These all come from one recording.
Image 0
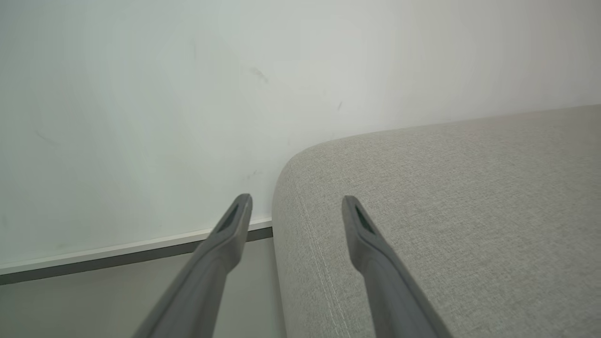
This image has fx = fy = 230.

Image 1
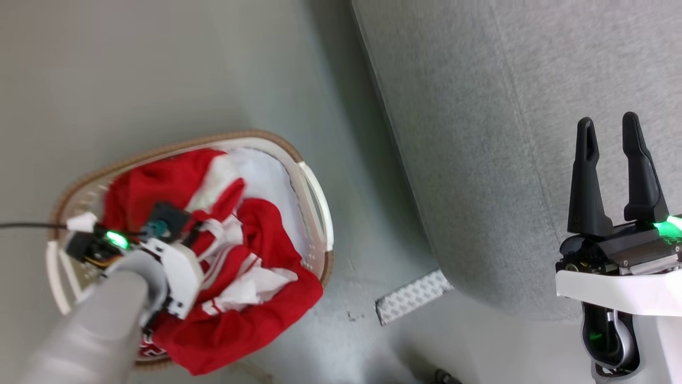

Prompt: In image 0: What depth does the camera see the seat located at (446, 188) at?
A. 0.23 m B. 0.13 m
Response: A

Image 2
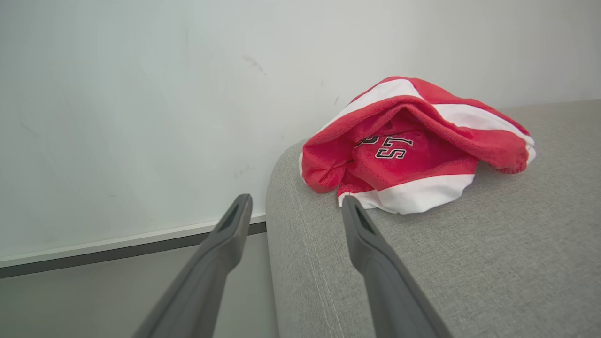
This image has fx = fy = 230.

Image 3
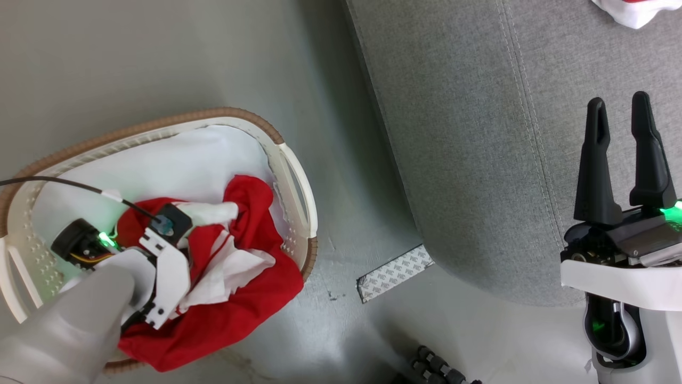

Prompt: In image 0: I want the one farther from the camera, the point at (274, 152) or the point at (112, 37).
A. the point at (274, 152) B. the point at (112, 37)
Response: A

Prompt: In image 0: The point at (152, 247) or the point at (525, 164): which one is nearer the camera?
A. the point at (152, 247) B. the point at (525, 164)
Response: B

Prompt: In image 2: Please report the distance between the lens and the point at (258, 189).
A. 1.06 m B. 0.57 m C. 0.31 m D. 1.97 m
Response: B

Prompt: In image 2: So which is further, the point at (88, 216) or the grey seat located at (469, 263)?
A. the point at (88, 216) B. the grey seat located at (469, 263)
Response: A

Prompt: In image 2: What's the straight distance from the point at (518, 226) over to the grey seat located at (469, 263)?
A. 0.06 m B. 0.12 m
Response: A

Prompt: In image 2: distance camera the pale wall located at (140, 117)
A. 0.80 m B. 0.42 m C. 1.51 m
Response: B

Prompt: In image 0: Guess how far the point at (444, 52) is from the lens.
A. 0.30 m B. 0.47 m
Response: B

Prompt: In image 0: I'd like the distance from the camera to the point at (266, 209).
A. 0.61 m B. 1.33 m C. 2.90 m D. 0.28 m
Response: A

